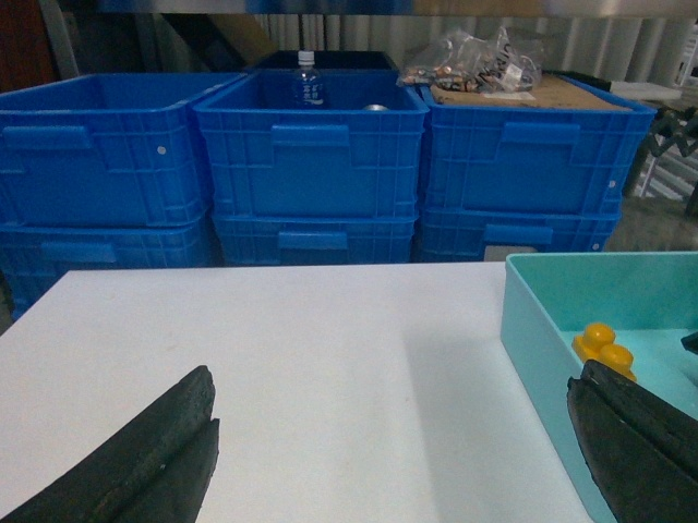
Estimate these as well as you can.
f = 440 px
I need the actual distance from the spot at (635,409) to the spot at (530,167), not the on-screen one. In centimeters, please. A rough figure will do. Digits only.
63
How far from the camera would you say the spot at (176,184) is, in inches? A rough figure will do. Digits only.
23
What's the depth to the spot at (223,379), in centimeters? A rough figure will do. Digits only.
44
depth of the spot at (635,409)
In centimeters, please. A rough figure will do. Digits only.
8
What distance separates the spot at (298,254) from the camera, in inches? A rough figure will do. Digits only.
27
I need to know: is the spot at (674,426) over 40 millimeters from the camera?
Yes
